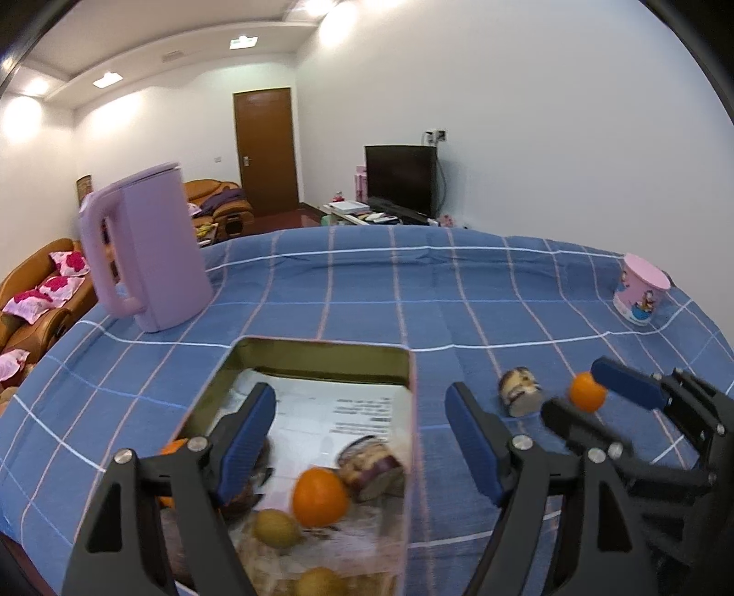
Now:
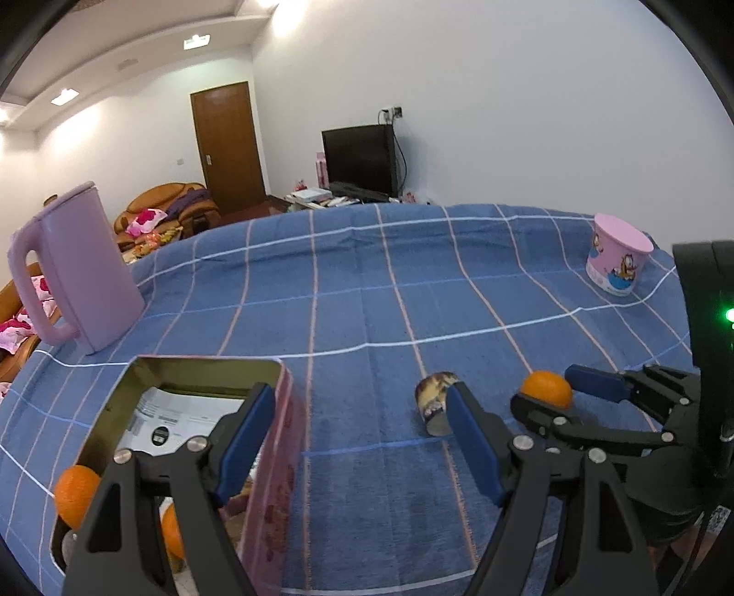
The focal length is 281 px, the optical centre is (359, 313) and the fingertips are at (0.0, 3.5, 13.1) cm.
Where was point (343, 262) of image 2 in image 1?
[419, 275]
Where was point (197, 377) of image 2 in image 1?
[300, 362]
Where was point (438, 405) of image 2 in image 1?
[521, 389]
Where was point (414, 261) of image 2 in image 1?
[478, 281]
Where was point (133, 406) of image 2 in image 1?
[229, 385]
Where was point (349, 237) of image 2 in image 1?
[426, 255]
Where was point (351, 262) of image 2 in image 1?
[426, 276]
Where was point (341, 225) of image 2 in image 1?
[419, 243]
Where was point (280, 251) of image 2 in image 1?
[362, 258]
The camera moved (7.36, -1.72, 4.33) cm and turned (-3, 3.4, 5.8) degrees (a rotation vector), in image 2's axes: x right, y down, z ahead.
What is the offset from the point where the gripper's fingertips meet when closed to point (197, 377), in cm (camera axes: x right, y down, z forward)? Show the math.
Same point in image 1: (300, 362)
Lens distortion: too large to triangulate
Depth ≈ 18.7 cm
Right of the camera ≈ -12.5 cm
Down from the camera ≈ 4.9 cm
Offset = (right, down, depth) − fingertips = (-12.5, 4.9, 18.7) − (0.0, 3.5, 13.1) = (-12.5, 1.4, 5.6) cm
If I closed now, would that point be between the fingertips? no
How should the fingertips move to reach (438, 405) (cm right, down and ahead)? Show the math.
Same point in image 1: (521, 389)
Lens distortion: too large to triangulate
Depth ≈ 15.3 cm
Right of the camera ≈ 4.6 cm
Down from the camera ≈ 5.4 cm
Offset = (right, down, depth) − fingertips = (4.6, 5.4, 15.3) − (0.0, 3.5, 13.1) = (4.6, 1.9, 2.2) cm
If I closed now, would that point be between the fingertips? no
